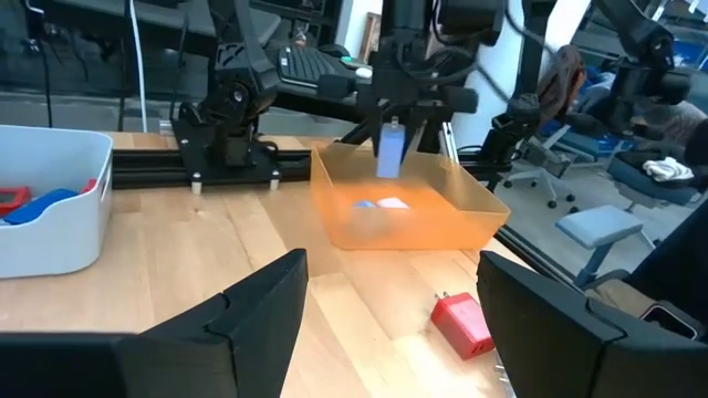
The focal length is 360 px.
<question>Is the gripper to the left or right of the red charger block located at x=456, y=316 in the image?
a) right b) left</question>
<answer>b)</answer>
<question>Keeping the red charger block located at x=456, y=316 where it is, which way must the blue charger located at x=20, y=213 be moved to reach it, right or left?
a) right b) left</question>
<answer>a)</answer>
<question>In the image, should the red charger block located at x=456, y=316 move up or down to reach the blue charger located at x=20, y=213?
a) down b) up</question>
<answer>b)</answer>
